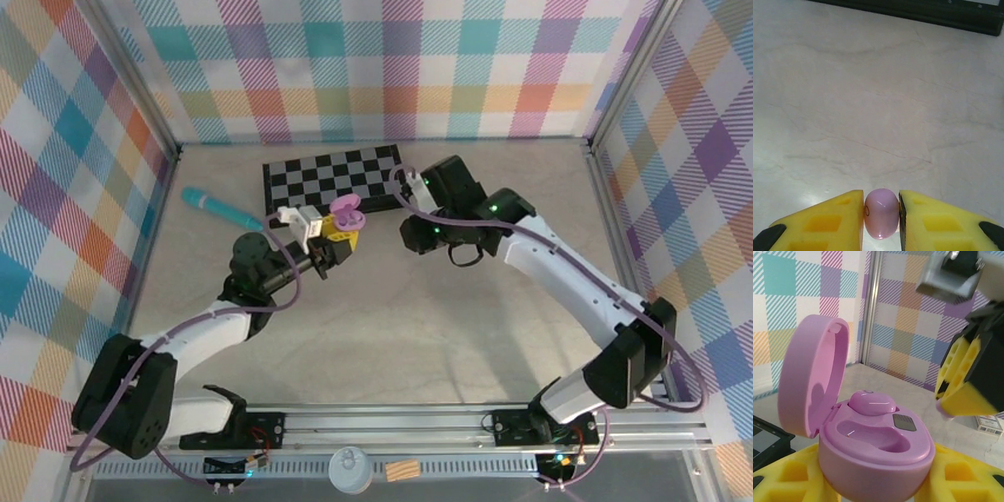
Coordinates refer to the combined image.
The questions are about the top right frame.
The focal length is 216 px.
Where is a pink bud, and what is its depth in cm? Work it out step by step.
Location: (882, 210)
Edge pixels: (882, 188), (882, 238)
Span in the image = 238 - 188 = 50 px
Physical span ~ 1.9 cm
Depth = focal length * physical span / span in the image = 216 * 1.9 / 50 = 8.2 cm
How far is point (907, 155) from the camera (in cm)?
31.3
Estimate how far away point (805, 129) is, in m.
0.35
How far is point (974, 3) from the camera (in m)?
0.29
